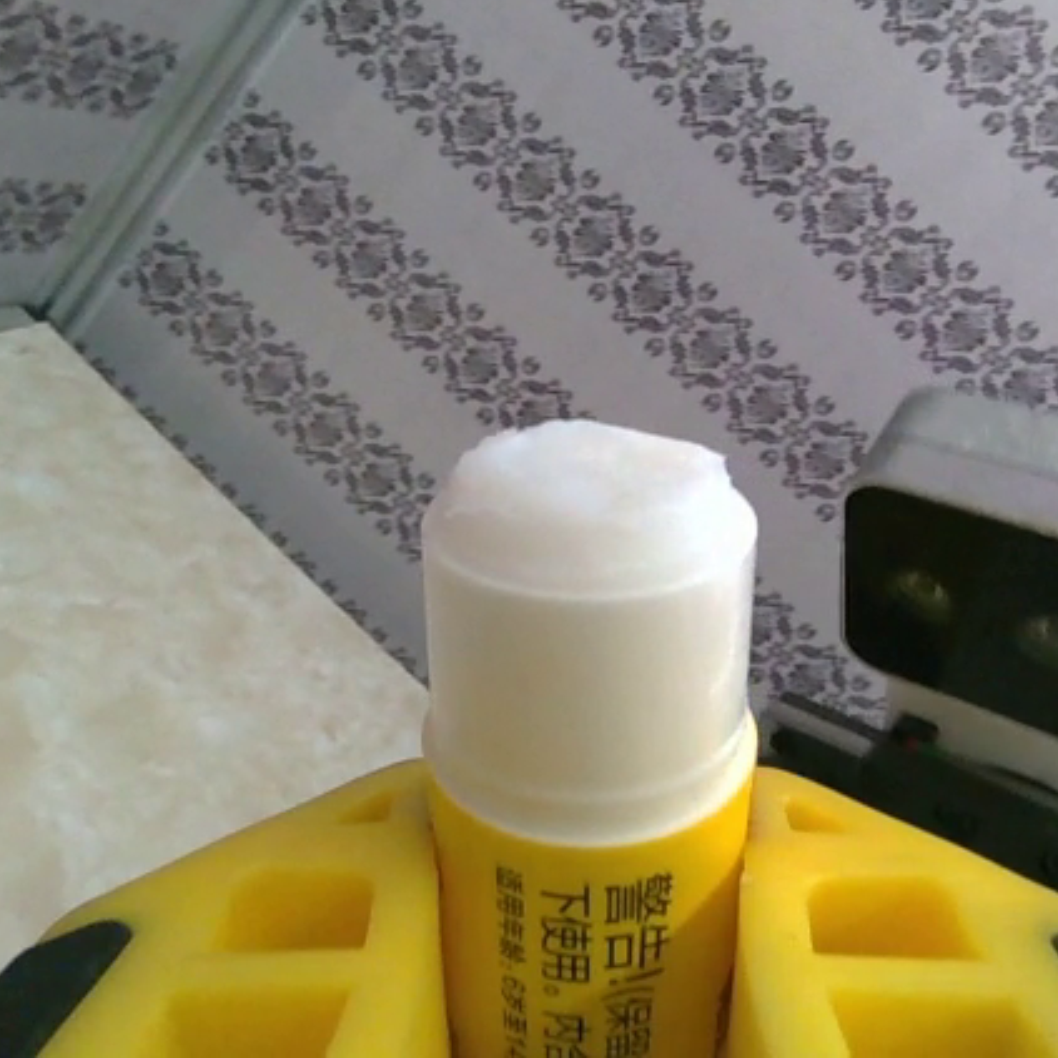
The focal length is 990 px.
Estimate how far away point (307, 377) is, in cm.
80.8
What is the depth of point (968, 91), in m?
0.653
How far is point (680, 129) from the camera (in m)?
0.700
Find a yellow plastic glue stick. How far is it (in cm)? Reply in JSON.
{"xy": [587, 545], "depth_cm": 6.5}
